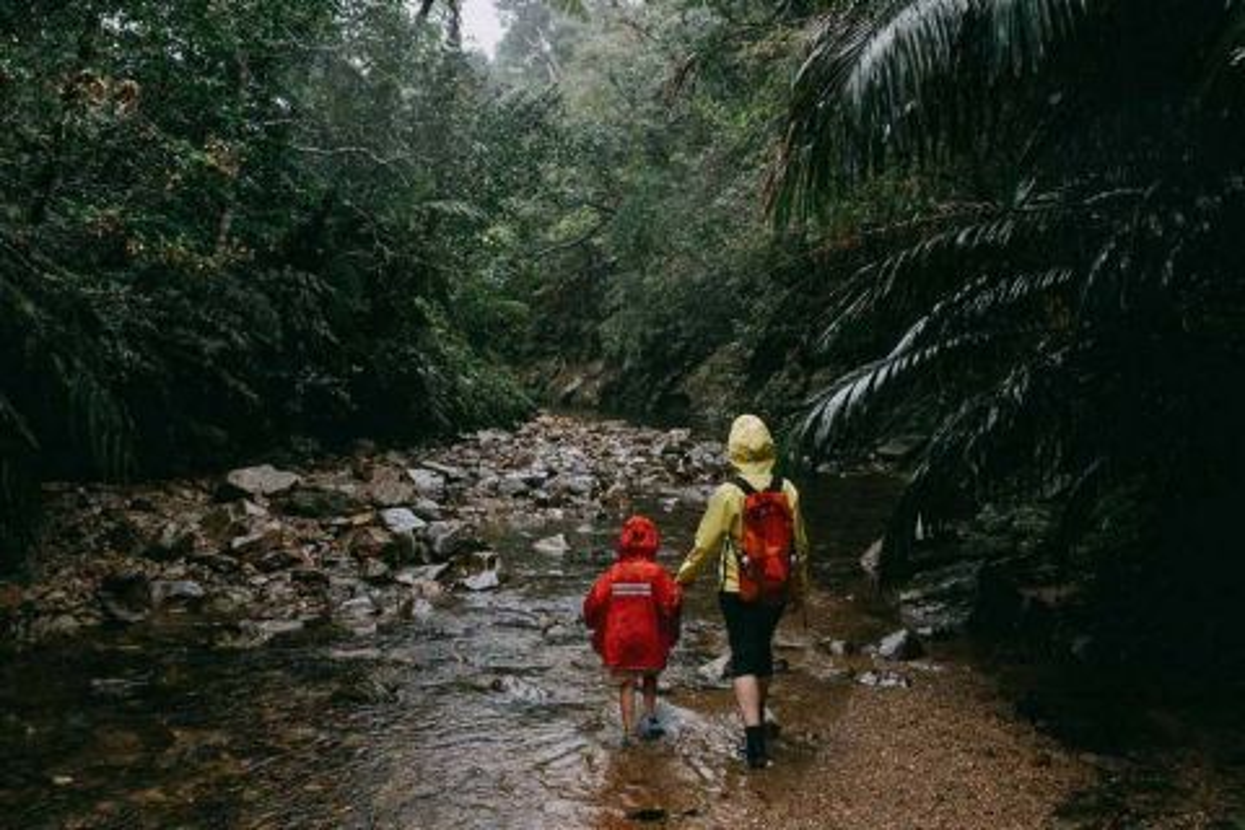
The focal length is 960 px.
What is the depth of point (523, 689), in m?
5.662
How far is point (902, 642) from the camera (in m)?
6.273
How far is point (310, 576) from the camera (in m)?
7.547
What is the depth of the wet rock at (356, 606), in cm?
713.1
